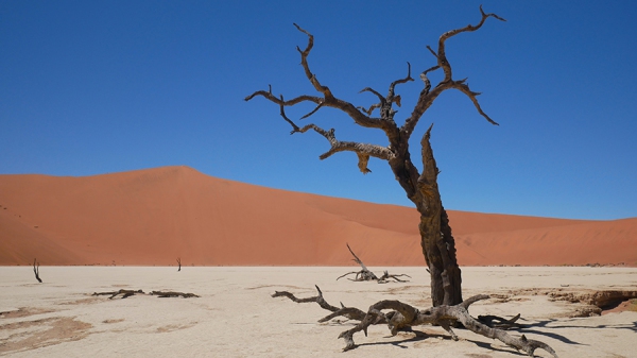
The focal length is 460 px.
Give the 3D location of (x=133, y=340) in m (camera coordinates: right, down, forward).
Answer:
(-2.20, 1.92, 5.48)

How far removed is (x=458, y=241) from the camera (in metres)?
35.4

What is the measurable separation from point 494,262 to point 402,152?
27130 mm

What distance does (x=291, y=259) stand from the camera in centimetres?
3722

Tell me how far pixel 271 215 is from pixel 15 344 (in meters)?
41.9

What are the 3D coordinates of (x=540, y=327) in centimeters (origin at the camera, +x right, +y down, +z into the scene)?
(276, 184, 570)

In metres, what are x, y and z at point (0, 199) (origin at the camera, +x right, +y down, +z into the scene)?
(-27.71, 1.76, 40.09)

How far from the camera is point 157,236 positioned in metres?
39.2

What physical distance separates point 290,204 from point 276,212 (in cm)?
358

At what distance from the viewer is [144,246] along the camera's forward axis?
36.8 meters

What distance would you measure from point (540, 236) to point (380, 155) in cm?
3172

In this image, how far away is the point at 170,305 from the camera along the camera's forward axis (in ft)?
28.5

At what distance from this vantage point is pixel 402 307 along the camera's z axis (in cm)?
505

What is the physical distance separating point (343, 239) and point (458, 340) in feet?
115

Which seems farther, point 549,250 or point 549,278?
point 549,250

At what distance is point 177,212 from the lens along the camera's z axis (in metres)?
44.4

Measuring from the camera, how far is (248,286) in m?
12.9

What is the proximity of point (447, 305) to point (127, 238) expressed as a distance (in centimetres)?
3674

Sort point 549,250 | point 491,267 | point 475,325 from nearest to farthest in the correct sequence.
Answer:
point 475,325
point 491,267
point 549,250

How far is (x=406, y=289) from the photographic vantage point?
11.7 meters

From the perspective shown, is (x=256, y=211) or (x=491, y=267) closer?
(x=491, y=267)

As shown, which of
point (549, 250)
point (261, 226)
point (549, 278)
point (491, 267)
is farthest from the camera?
point (261, 226)

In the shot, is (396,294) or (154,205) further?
(154,205)
